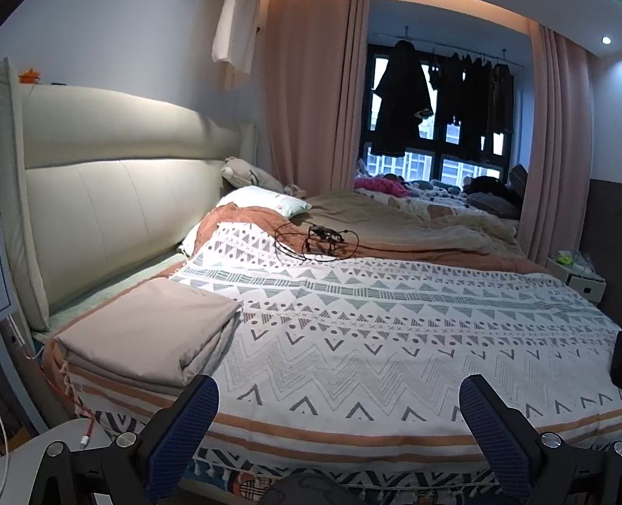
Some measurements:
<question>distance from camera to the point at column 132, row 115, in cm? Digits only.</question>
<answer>85</answer>
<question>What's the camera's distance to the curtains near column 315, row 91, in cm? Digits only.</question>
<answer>178</answer>
